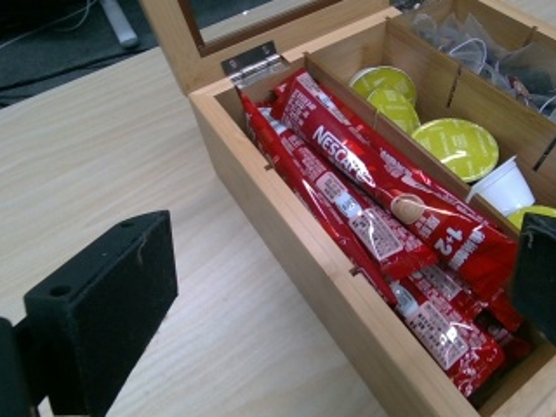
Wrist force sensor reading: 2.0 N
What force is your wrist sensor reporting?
2.0 N

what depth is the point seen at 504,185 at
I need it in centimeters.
19.4

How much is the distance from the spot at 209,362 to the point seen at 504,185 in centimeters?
19.0

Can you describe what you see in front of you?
I see an open wooden box with compartments, resting on a pale wood-grain surface. It holds red Nescafe stick packets, some capsules with yellow-green lids, and some clear packets at the back. Dark gripper fingers show at the left and right edges of my view.

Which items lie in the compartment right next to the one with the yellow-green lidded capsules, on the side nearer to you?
The red stick packets lie in that compartment.

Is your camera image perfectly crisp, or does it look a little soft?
It looks a little soft and grainy, though the large lettering is still readable.

